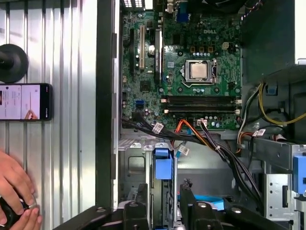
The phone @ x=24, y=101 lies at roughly 393 mm from the camera.
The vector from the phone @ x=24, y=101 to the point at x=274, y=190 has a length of 470 mm.
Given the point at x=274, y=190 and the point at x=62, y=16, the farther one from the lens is the point at x=62, y=16.
